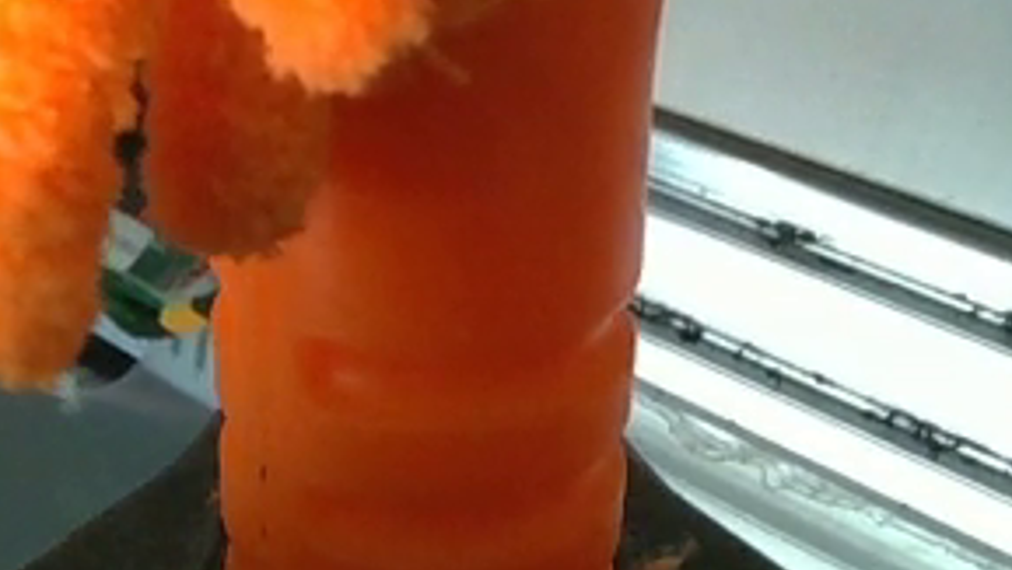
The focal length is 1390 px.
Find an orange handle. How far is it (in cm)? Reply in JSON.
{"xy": [425, 365], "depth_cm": 7.5}
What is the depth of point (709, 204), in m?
0.326
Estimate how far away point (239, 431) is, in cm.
8.2
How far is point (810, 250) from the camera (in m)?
0.313
